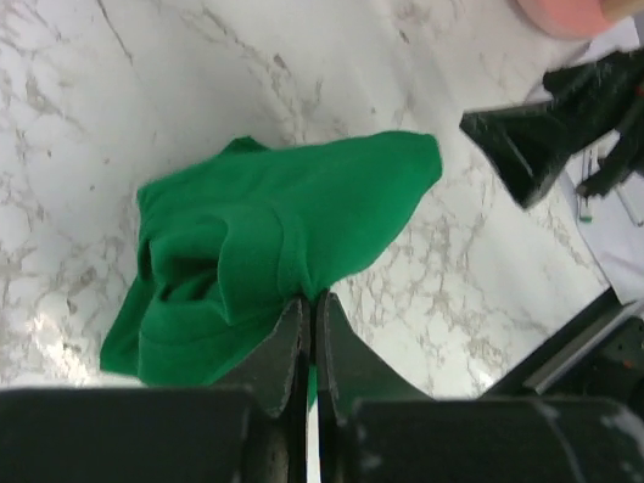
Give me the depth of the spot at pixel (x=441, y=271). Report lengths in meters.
The spot at pixel (x=441, y=271) sits about 0.474 meters away.
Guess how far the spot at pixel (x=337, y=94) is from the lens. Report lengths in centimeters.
About 42.8 centimeters from the camera.
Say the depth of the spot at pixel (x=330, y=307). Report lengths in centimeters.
Estimated at 12.7 centimeters.
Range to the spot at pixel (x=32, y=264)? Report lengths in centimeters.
I'd say 34.3 centimeters.
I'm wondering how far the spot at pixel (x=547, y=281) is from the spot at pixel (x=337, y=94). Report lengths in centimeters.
That's roughly 31.0 centimeters.
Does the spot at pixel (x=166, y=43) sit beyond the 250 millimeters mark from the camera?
Yes.
